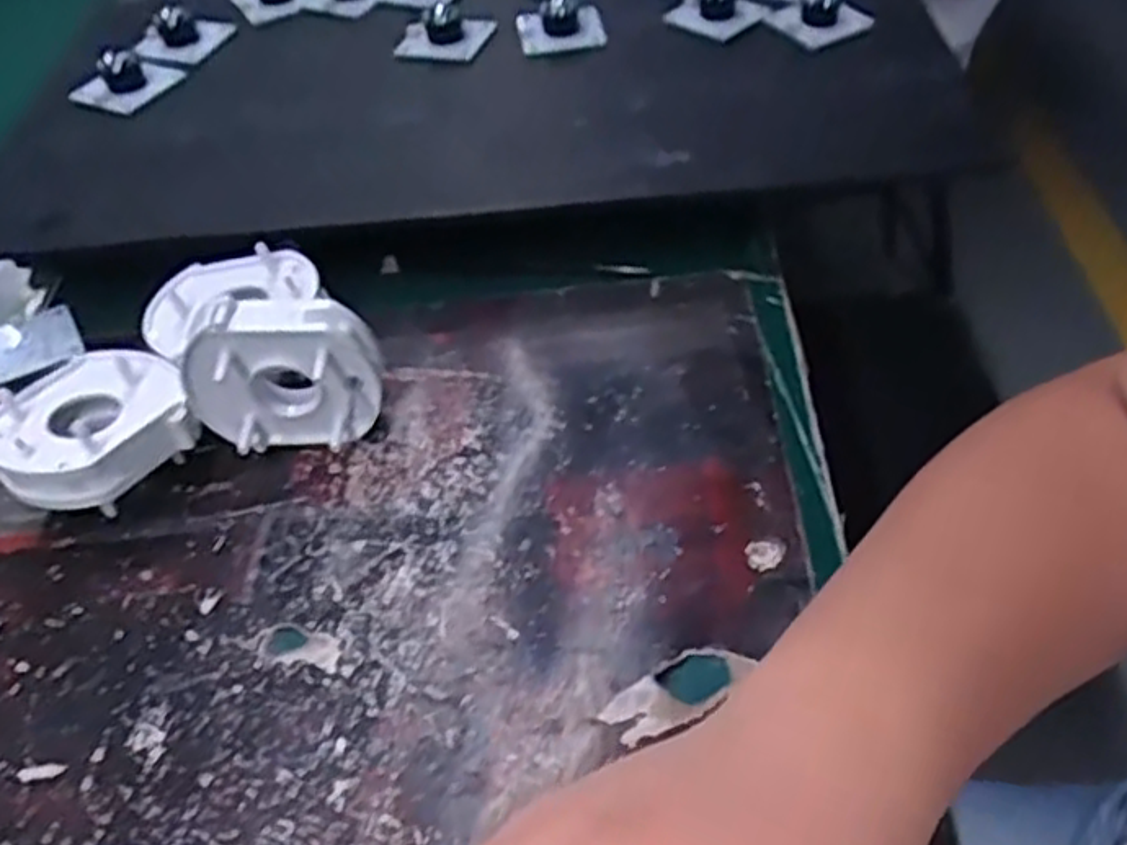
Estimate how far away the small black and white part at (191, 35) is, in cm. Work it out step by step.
Opposite edges: (134, 47), (236, 25)
True size: about 5.8 cm
Size in pixels = sqrt((236 - 134)^2 + (47 - 25)^2) = 104 px
Focal length: about 970 px
Distance = focal length * true size / size in pixels = 970 * 5.8 / 104 = 54.1 cm
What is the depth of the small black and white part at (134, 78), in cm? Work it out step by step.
Opposite edges: (69, 96), (185, 72)
True size: about 6.3 cm
Size in pixels = sqrt((185 - 69)^2 + (96 - 72)^2) = 118 px
Distance = focal length * true size / size in pixels = 970 * 6.3 / 118 = 51.8 cm
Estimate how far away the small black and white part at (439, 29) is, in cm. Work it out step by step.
Opposite edges: (405, 29), (493, 35)
True size: about 4.8 cm
Size in pixels = sqrt((493 - 405)^2 + (35 - 29)^2) = 88 px
Distance = focal length * true size / size in pixels = 970 * 4.8 / 88 = 52.9 cm
